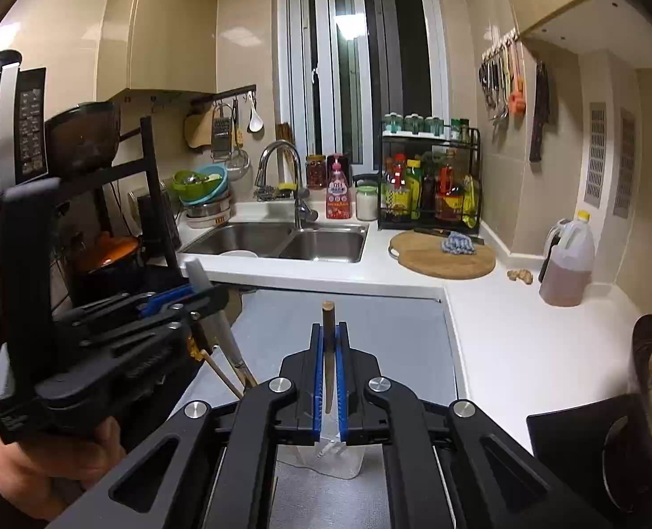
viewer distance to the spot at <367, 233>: 1016 millimetres
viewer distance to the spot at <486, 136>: 805 millimetres
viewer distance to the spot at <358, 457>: 297 millimetres
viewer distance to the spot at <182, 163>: 1228 millimetres
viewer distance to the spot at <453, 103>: 913 millimetres
